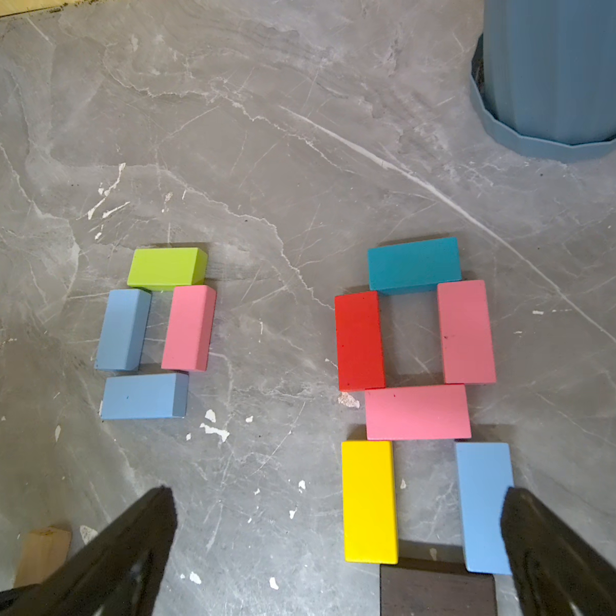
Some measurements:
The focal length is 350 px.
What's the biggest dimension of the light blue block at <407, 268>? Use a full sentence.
The longest side of the light blue block at <407, 268> is approximately 5.8 centimeters.

